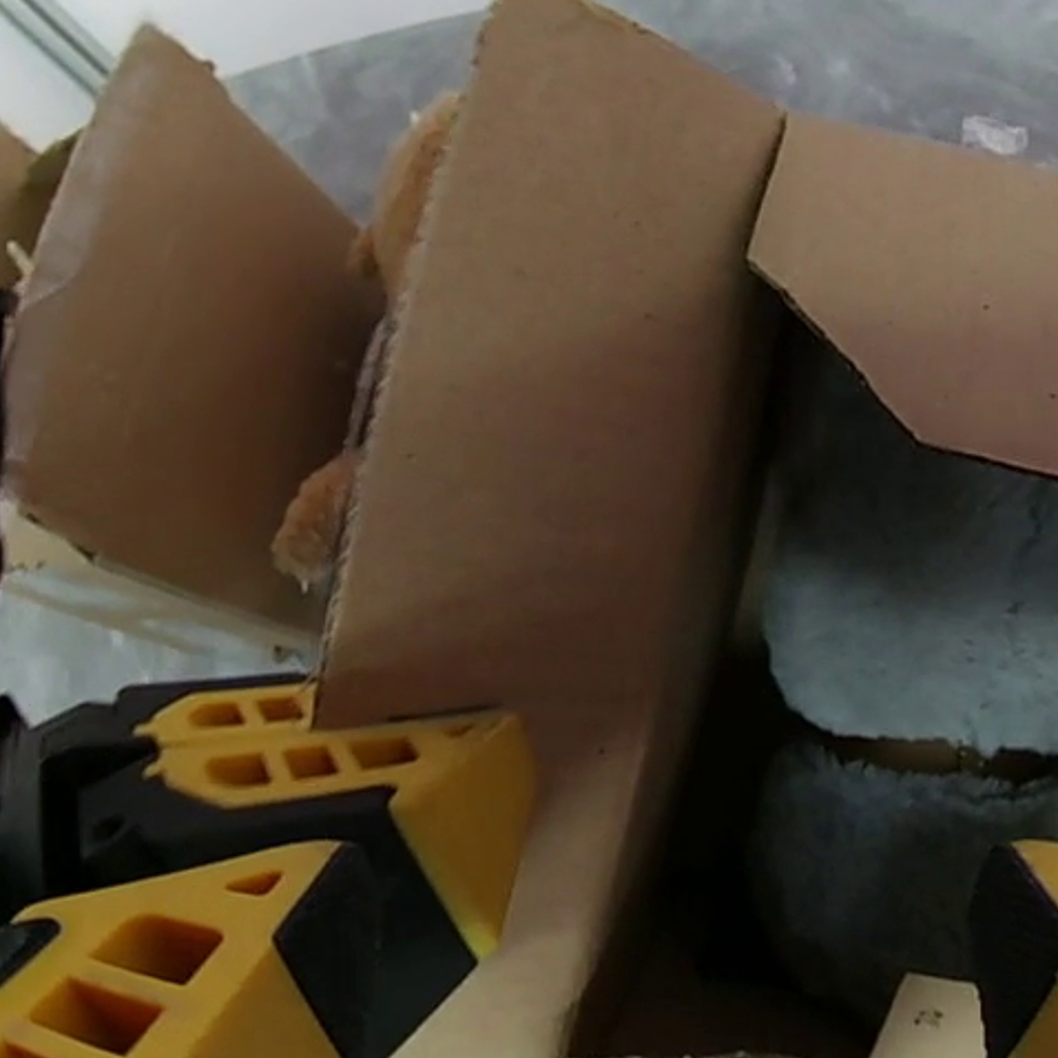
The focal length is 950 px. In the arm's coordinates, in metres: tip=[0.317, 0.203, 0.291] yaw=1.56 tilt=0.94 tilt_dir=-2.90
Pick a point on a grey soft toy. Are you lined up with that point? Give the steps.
Grey soft toy: pixel (955, 596)
Spot straight below the gripper: (862, 843)
Error right in the picture ≈ 0.027 m
Error up in the picture ≈ 0.055 m
Picture right, in the arm's axes = (cos(yaw), sin(yaw)) = (cos(1.56), sin(1.56)) = (0.011, 1.000)
Picture up, in the arm's axes = (-sin(yaw), cos(yaw)) = (-1.000, 0.011)
Move = error right × picture right + error up × picture up = 0.027 × (0.011, 1.000) + 0.055 × (-1.000, 0.011) = (-0.055, 0.028) m
Goal = tip + move = (0.317, 0.203) + (-0.055, 0.028) = (0.262, 0.231) m
Distance to move = √((-0.055)² + 0.028²) = 0.062 m
Lined up (within 0.02 m)? 0.062 ≥ 0.02, so no
